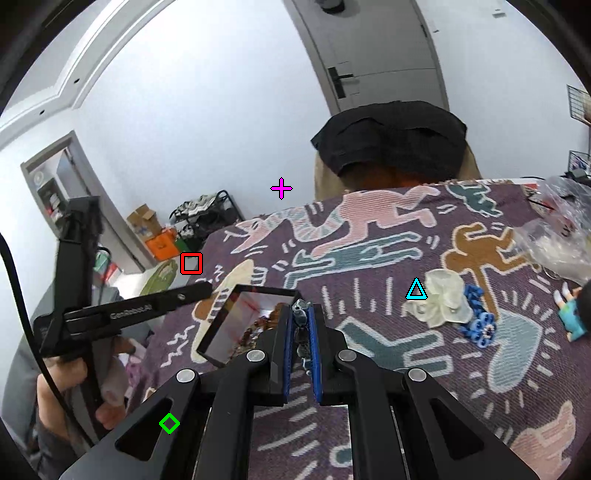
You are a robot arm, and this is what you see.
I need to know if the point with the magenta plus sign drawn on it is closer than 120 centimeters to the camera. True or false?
False.
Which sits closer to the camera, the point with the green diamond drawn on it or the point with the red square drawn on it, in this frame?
The point with the green diamond drawn on it.
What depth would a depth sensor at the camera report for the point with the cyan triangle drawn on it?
27.2 centimeters.
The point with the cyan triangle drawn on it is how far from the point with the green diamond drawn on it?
30.0 centimeters.
